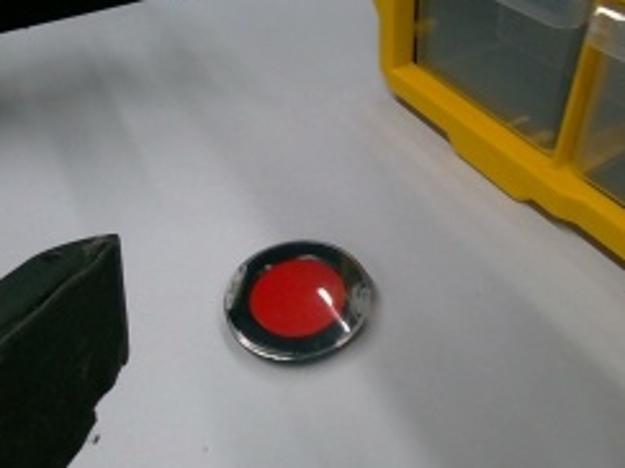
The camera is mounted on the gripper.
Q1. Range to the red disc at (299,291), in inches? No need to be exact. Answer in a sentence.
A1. Relative to the camera, the red disc at (299,291) sits at a depth of 9 inches.

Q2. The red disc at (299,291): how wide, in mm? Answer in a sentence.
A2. From the image, the width of the red disc at (299,291) is estimated at 41 millimeters.

